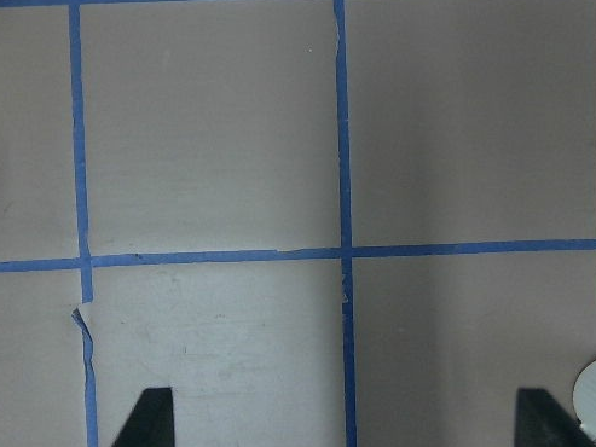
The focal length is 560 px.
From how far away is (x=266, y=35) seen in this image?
0.50 metres

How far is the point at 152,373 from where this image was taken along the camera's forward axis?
0.52 m

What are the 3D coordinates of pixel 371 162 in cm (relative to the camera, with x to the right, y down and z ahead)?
(6.7, -5.6, 51.1)

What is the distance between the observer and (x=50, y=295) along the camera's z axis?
517 millimetres

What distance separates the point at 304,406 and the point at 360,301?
4.38 inches

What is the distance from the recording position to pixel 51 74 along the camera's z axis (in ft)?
1.65

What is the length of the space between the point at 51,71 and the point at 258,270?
260 millimetres

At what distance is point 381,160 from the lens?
1.676 feet

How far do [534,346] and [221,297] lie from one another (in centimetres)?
29.3

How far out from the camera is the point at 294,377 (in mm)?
525

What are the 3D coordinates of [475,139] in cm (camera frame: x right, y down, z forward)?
(16.2, -7.7, 51.0)

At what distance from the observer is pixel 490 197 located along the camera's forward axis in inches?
20.25

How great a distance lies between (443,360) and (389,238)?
12.4cm

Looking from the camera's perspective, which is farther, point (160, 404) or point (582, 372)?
point (582, 372)

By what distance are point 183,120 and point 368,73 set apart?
0.569 feet

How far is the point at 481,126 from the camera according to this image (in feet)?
1.67

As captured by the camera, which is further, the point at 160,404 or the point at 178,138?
the point at 178,138

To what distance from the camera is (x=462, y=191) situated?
514mm

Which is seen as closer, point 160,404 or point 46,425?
point 160,404

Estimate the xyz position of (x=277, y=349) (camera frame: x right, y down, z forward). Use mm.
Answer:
(-19, 116, 523)

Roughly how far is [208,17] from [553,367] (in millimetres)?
452
